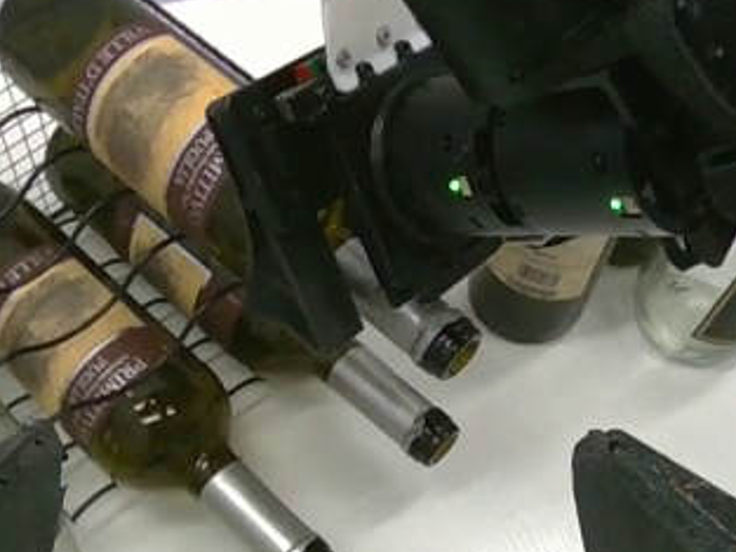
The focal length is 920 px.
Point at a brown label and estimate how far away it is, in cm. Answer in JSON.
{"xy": [149, 88], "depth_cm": 41.5}
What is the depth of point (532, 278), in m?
0.512
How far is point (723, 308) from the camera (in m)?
0.514
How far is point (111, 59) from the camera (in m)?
0.428
